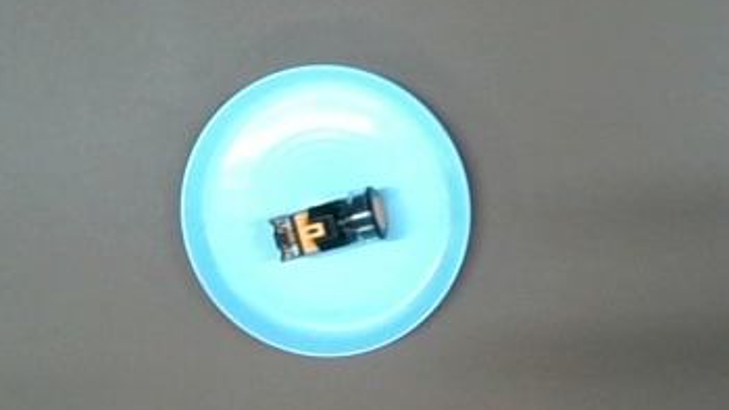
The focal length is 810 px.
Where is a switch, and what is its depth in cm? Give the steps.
Location: (332, 223)
Opposite edges: (276, 236), (383, 211)
Span in the image = sqrt((383 - 276)**2 + (236 - 211)**2) = 110 px
Physical span ~ 6.8 cm
Depth = focal length * physical span / span in the image = 810 * 6.8 / 110 = 50.1 cm
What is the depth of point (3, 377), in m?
0.563
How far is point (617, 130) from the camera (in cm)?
51.4
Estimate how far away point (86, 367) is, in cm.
55.8
